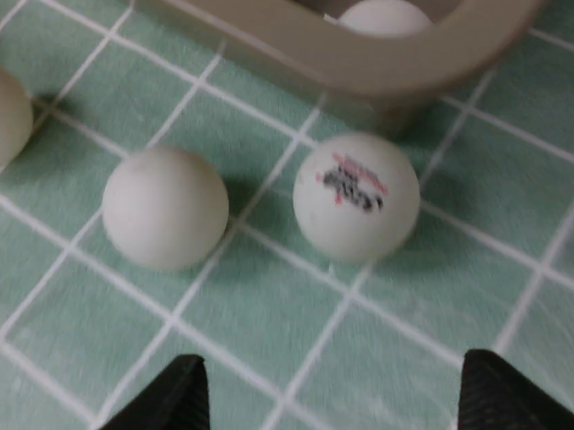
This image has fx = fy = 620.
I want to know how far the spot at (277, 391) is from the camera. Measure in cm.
Approx. 20.3 centimetres
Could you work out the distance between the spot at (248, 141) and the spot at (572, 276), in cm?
Approx. 12.5 centimetres
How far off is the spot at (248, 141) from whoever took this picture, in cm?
Approx. 24.1 centimetres
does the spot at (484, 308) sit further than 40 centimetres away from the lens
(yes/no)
No
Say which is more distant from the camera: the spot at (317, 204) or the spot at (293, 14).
The spot at (317, 204)
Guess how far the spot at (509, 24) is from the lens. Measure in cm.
Approx. 14.7 centimetres
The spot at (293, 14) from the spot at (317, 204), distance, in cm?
Approx. 6.0 centimetres
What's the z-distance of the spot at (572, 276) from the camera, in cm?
Approx. 20.0 centimetres
